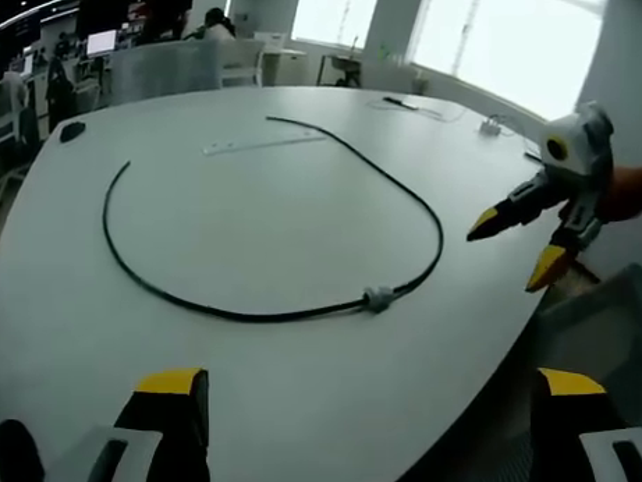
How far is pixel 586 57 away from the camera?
1.247 m

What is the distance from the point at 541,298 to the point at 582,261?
2.324m

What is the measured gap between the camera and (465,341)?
0.279 meters

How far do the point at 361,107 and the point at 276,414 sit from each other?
1068 mm

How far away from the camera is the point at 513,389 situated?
0.241 meters

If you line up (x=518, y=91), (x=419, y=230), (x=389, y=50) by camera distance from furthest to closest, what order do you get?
1. (x=389, y=50)
2. (x=518, y=91)
3. (x=419, y=230)

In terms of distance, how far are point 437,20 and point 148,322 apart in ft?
11.132

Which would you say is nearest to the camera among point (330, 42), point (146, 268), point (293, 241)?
point (146, 268)

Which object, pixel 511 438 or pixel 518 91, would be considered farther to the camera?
pixel 518 91

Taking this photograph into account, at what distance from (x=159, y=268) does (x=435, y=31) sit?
10.819 feet

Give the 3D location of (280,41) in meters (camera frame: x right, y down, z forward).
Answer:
(-0.627, -2.556, 3.158)

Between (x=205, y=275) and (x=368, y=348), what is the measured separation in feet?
0.620

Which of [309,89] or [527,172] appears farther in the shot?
[309,89]

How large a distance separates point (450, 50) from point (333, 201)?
2882 millimetres

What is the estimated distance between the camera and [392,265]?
0.364m

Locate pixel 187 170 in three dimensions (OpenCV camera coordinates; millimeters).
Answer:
(-242, -123, 478)

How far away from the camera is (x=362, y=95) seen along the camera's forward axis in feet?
4.195

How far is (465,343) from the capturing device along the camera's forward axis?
0.277 meters

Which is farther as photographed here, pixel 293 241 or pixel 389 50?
pixel 389 50

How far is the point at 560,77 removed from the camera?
1.526 m

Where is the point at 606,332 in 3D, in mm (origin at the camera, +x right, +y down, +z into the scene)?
(296, 100, 189)

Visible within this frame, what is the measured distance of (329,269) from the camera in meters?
0.343

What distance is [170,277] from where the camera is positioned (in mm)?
295
